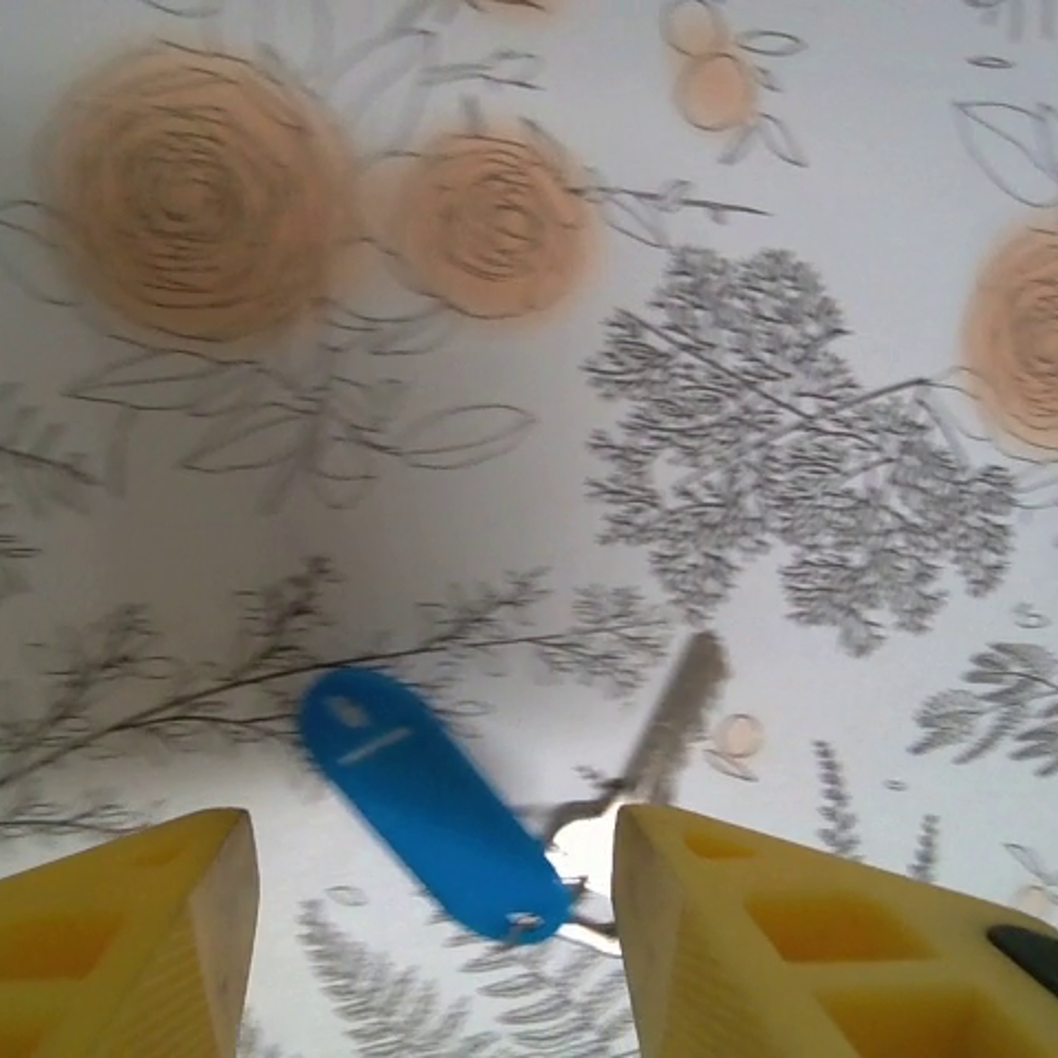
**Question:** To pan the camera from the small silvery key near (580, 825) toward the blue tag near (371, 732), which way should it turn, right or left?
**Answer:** left

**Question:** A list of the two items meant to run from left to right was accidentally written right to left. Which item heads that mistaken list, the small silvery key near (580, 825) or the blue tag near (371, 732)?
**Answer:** the small silvery key

